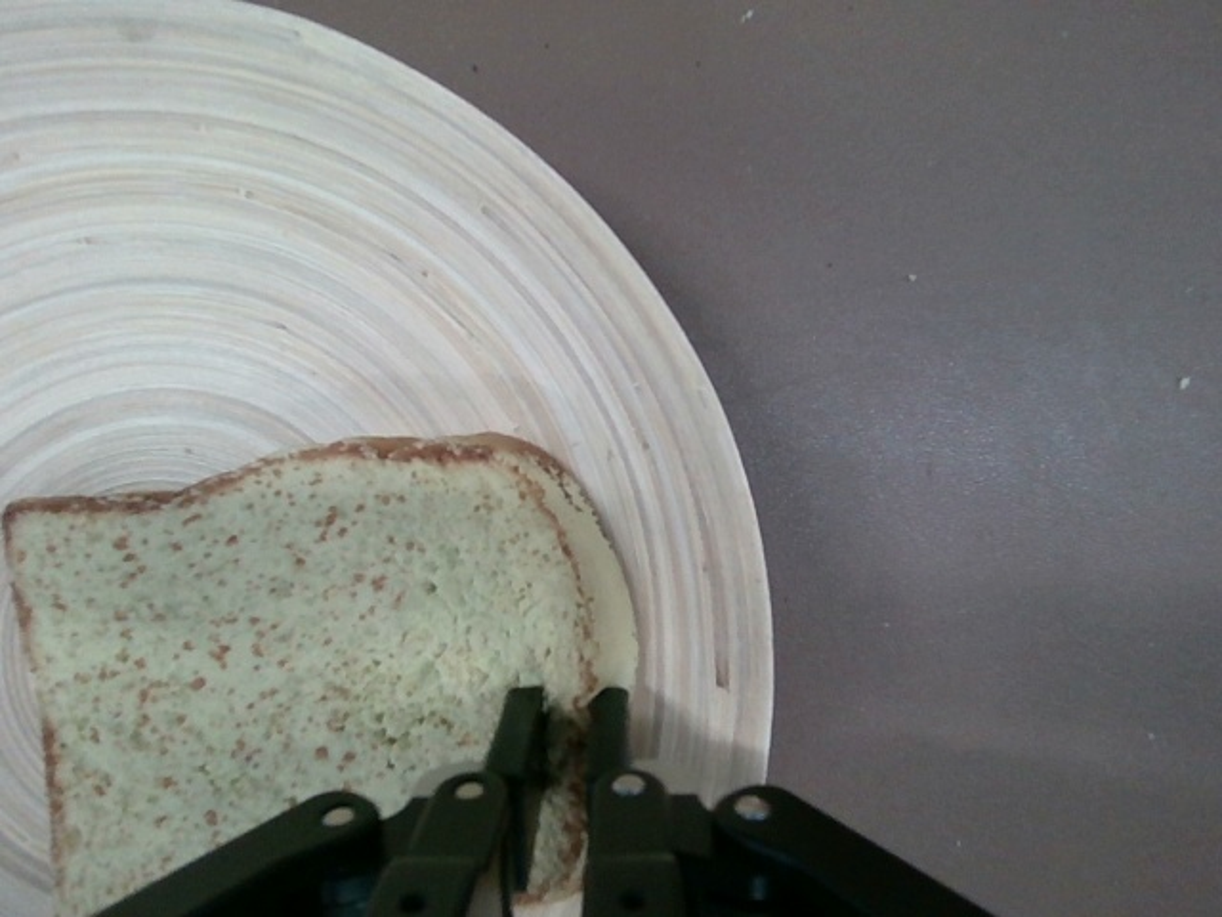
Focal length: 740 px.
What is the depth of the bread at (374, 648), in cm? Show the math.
True size ≈ 13.4 cm
Endpoints: (42, 709), (626, 602)
Apparent size = √((626 - 42)² + (709 - 602)²) = 594 px
Distance = focal length × true size / apparent size = 740 × 13.4 / 594 = 16.7 cm
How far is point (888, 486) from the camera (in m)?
0.18
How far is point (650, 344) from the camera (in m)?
0.15
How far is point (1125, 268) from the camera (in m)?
0.18
